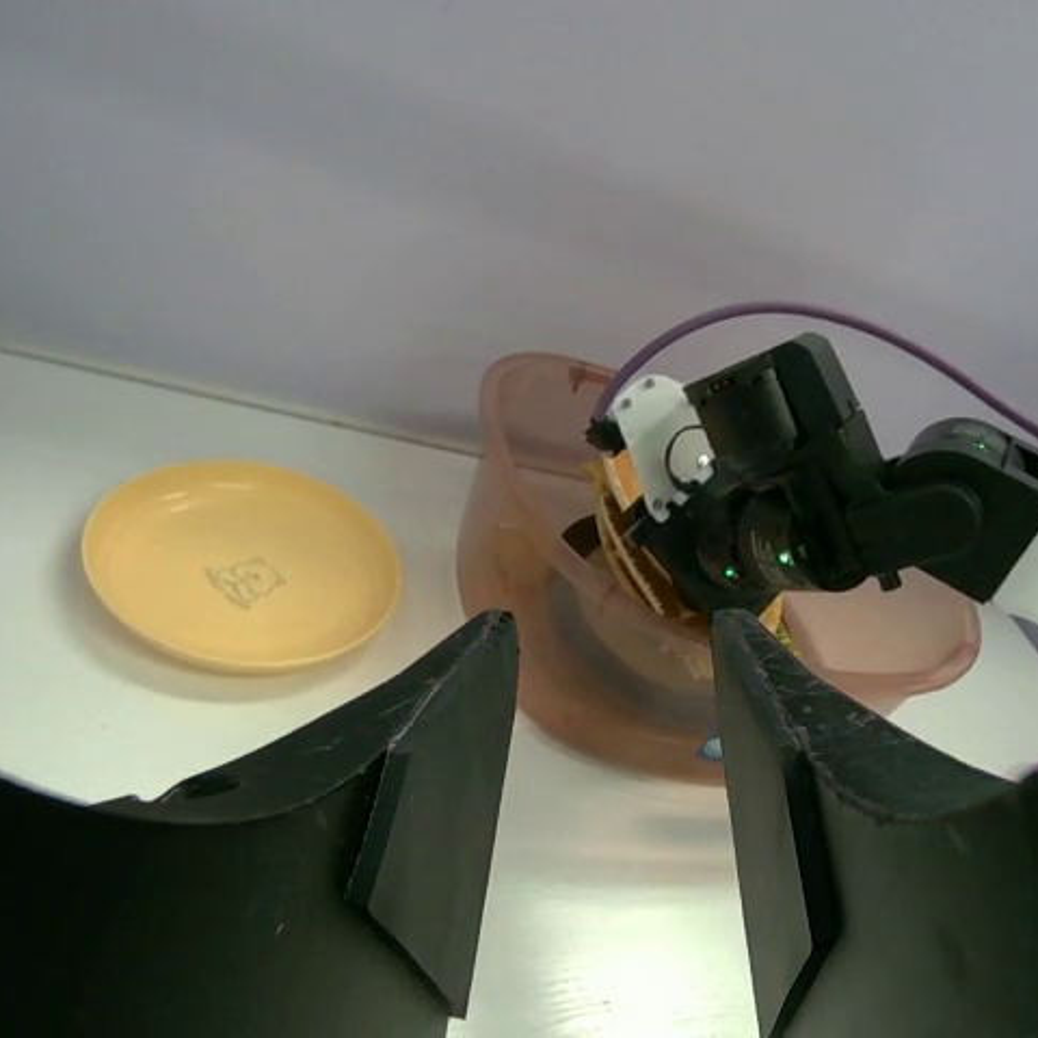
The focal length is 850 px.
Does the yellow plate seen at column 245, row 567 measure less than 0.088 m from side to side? Nope.
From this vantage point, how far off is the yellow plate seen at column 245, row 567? 580 mm.
